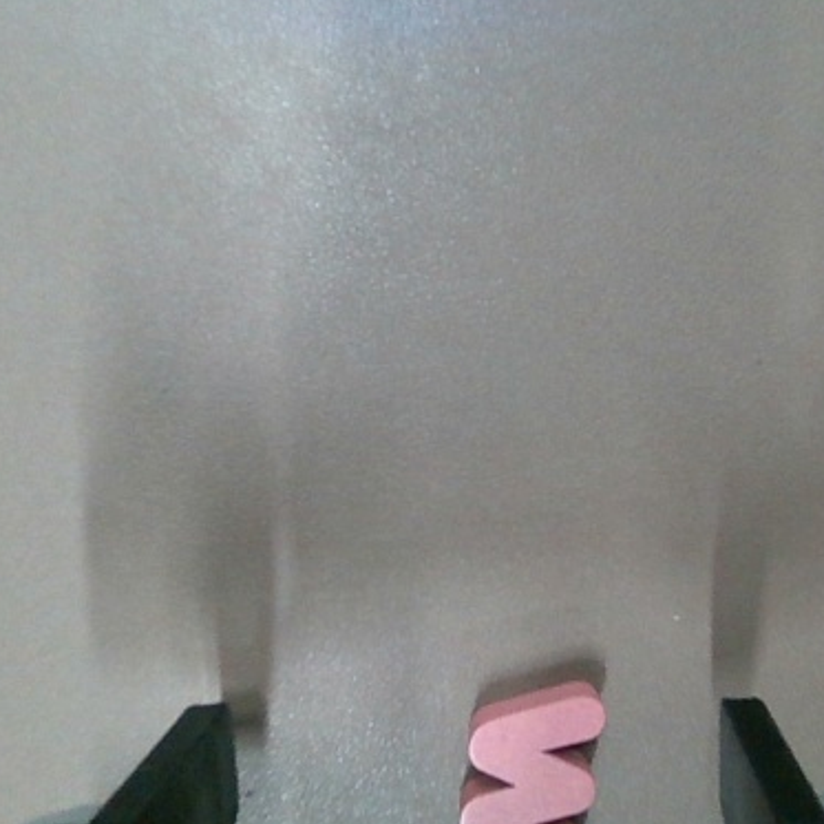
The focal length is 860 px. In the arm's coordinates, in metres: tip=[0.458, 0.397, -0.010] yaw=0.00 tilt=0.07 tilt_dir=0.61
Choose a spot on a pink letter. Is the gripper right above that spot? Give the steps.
Pink letter: at (535, 778)
Spot straight below the gripper: (479, 714)
Error right in the picture ≈ 0.010 m
Error up in the picture ≈ -0.006 m
Picture right, in the arm's axes = (cos(yaw), sin(yaw)) = (cos(0.00), sin(0.00)) = (1.000, 0.000)
Picture up, in the arm's axes = (-sin(yaw), cos(yaw)) = (0.000, 1.000)
Move = error right × picture right + error up × picture up = 0.010 × (1.000, 0.000) + (-0.006) × (0.000, 1.000) = (0.010, -0.006) m
Goal = tip + move = (0.458, 0.397) + (0.010, -0.006) = (0.468, 0.391) m
Distance to move = √(0.010² + (-0.006)²) = 0.012 m
Lined up (within 0.02 m)? 0.012 < 0.02, so yes
